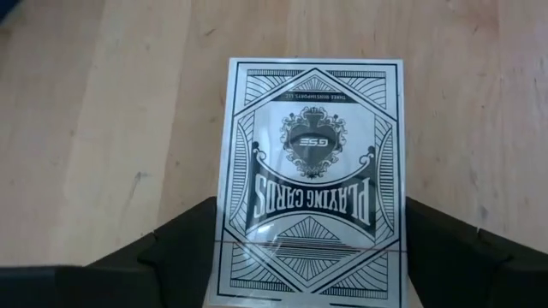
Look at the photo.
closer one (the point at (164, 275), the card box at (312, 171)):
the point at (164, 275)
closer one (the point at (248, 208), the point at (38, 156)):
the point at (248, 208)
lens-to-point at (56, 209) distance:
12.0 cm
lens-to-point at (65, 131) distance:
12.6 cm
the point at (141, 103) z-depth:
12.5 cm
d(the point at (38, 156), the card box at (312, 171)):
12.4 cm
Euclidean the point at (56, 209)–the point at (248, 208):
8.9 cm
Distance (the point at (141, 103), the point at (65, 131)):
3.8 cm
